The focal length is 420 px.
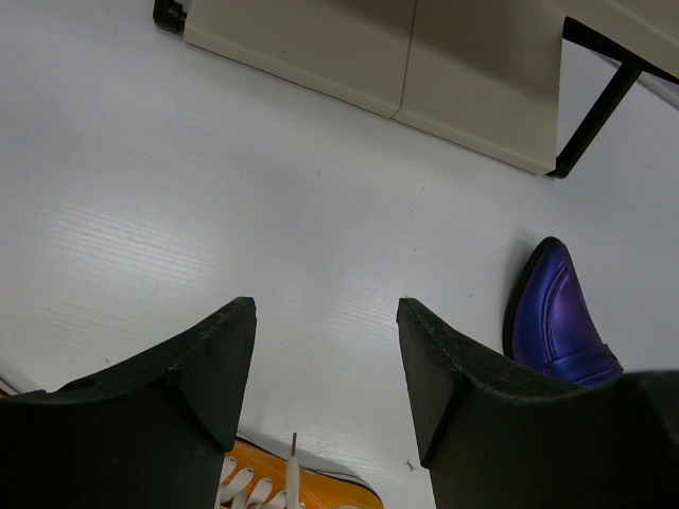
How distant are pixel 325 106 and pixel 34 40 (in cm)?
26.6

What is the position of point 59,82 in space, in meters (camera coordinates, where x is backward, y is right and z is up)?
(-0.361, -0.248, 0.157)

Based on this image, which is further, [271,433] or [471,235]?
[471,235]

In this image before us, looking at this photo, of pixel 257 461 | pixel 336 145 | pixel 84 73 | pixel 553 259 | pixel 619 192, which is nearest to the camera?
pixel 257 461

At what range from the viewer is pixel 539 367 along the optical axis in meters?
0.467

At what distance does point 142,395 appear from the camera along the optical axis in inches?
2.69

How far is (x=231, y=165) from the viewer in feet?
1.336

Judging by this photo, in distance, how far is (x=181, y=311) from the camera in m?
0.375

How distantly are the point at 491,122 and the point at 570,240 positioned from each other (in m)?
0.200

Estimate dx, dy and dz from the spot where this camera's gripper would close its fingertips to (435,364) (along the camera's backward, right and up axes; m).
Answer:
(0.055, 0.027, -0.007)

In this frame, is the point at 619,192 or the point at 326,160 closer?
the point at 326,160

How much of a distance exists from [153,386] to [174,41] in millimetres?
423

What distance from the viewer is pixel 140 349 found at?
0.358 metres

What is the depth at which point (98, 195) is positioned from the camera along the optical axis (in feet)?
1.186

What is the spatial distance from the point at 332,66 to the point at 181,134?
167 mm

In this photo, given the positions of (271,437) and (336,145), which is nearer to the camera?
(271,437)

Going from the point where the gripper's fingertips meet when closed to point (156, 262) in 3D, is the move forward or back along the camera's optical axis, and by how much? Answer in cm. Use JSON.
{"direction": "forward", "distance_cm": 22.3}

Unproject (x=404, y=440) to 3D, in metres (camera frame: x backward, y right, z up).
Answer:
(-0.440, 0.066, -0.192)

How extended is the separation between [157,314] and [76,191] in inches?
4.98

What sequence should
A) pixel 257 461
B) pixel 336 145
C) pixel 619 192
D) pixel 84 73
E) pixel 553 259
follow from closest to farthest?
pixel 257 461 → pixel 84 73 → pixel 336 145 → pixel 553 259 → pixel 619 192

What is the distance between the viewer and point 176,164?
0.389 metres

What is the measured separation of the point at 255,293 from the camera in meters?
0.401

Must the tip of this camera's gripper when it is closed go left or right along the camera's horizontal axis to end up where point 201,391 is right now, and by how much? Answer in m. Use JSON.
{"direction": "left", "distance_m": 0.026}

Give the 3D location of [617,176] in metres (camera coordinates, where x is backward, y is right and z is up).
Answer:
(-0.613, 0.411, 0.125)

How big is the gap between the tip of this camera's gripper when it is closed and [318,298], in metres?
0.275

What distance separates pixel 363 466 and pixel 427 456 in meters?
0.352

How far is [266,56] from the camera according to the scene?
40.3 centimetres
